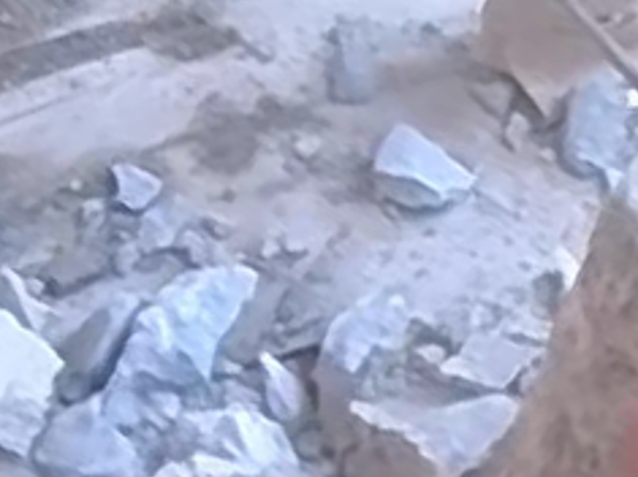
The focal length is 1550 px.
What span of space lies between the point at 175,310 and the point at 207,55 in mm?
259

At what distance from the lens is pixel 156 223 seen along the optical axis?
3.669 ft

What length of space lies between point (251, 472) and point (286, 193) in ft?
0.935

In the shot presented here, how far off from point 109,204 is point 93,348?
0.158 meters

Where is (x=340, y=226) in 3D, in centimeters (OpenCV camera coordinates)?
(1.6, -0.9, 111.9)

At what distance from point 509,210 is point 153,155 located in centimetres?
26.6

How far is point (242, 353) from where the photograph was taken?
1039mm

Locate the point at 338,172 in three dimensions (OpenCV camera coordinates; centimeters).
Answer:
(1.4, -5.0, 115.5)

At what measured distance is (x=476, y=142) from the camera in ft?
3.898

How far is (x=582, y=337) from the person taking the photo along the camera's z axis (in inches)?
23.91

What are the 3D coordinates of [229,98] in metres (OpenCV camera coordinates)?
(-0.069, -0.107, 1.183)

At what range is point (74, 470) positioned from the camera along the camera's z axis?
38.91 inches

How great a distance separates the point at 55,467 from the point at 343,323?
208mm

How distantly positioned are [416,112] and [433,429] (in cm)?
40.3

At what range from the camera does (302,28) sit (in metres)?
1.223

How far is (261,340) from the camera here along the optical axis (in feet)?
3.448

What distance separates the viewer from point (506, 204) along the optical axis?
1140mm

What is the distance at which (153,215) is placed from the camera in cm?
112.3
